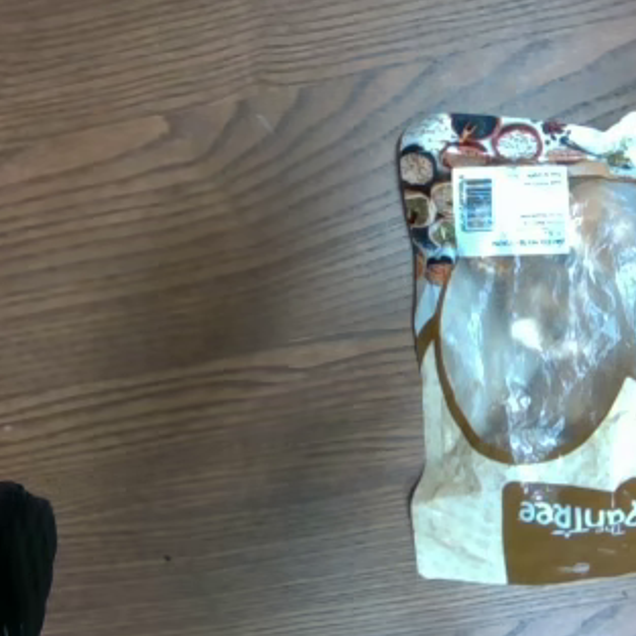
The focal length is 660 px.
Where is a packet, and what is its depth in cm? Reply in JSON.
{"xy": [559, 210], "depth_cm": 27.9}
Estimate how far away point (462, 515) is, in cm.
30.7
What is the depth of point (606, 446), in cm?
27.9
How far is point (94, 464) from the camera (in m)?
0.33
